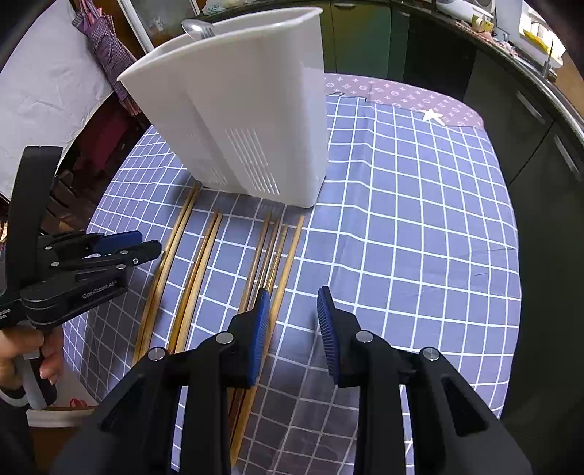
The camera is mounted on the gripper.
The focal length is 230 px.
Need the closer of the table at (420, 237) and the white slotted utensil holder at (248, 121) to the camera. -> The white slotted utensil holder
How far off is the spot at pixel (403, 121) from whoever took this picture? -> 235 mm
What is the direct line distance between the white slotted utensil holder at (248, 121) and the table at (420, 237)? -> 166 mm
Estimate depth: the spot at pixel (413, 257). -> 169 mm
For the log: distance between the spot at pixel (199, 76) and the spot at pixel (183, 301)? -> 179 mm
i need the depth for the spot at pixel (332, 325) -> 92 mm
